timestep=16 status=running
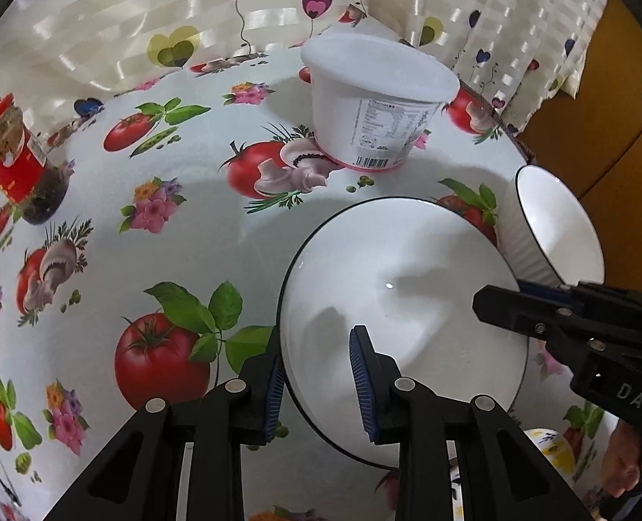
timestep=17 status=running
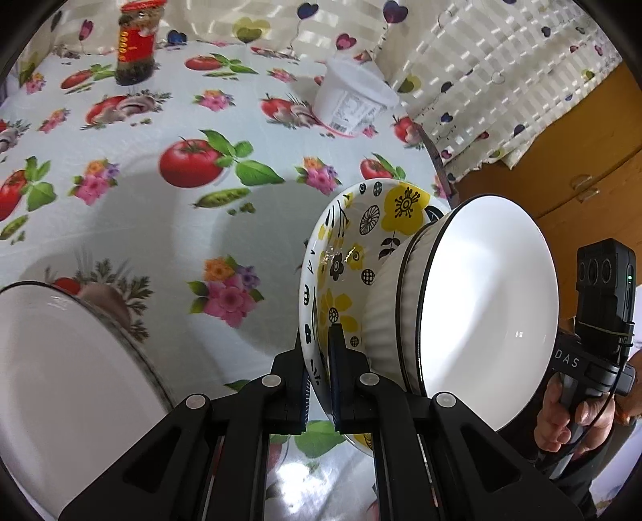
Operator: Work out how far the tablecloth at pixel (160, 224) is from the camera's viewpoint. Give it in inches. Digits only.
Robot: 6.8
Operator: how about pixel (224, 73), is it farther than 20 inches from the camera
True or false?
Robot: False
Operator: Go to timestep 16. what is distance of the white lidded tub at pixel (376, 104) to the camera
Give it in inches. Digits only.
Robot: 5.7
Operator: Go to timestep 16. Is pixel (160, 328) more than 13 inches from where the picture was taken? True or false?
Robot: False
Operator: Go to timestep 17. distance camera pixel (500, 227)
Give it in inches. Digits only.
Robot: 4.3
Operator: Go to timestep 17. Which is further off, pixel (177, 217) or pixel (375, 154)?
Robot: pixel (375, 154)
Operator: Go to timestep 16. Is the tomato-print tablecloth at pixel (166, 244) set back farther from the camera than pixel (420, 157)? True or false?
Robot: False
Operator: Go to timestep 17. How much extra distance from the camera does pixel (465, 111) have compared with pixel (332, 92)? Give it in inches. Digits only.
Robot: 13.2
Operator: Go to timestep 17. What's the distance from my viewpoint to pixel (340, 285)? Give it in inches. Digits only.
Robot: 5.6
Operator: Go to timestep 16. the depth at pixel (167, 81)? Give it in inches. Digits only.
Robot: 10.2
